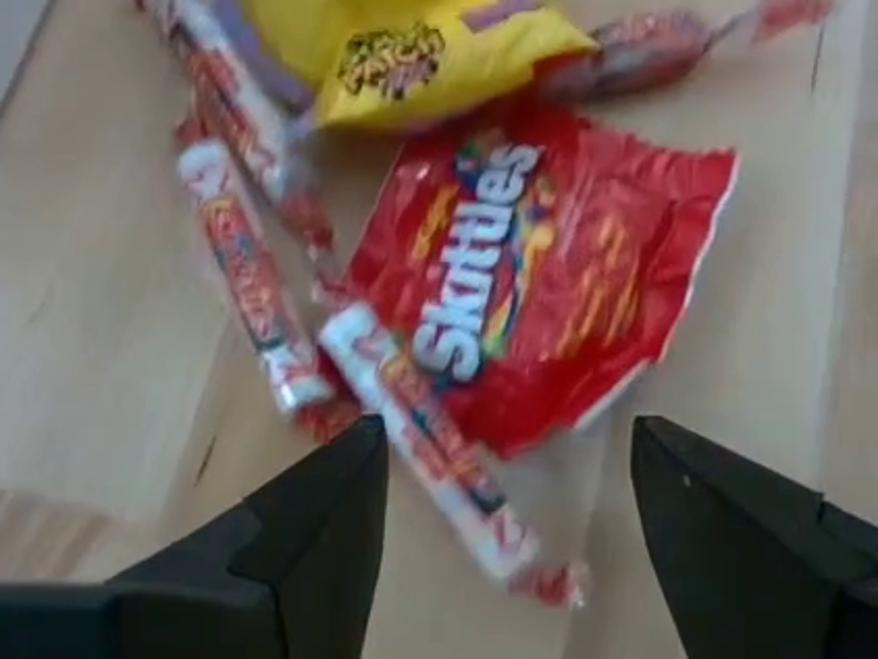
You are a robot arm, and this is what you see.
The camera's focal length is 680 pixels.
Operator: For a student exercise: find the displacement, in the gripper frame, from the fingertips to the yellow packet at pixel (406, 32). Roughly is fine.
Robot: 2 centimetres to the left; 7 centimetres up; 6 centimetres forward
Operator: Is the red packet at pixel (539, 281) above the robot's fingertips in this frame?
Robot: yes
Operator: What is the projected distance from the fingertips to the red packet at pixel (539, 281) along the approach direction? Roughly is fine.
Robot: 4 centimetres
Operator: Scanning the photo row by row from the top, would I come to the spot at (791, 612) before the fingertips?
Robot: no
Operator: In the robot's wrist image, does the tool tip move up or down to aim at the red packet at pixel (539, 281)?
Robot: up
